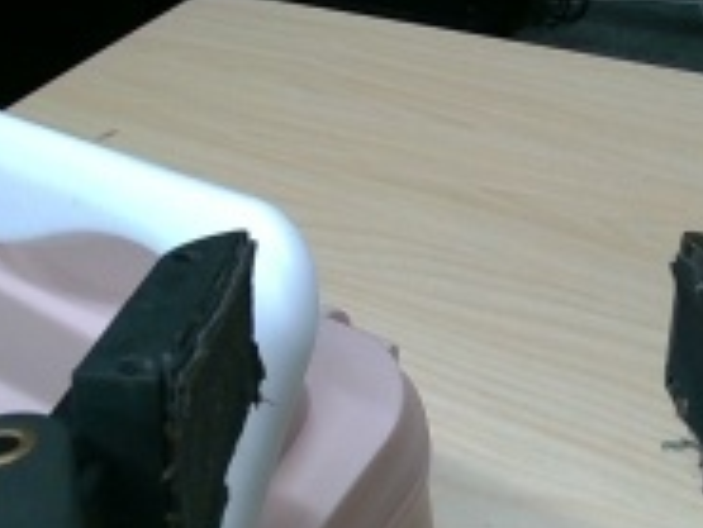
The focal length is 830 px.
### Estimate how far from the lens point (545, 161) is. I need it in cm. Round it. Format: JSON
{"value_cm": 48}

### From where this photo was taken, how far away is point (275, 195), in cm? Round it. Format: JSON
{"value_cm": 50}

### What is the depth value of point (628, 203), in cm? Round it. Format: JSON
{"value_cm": 45}

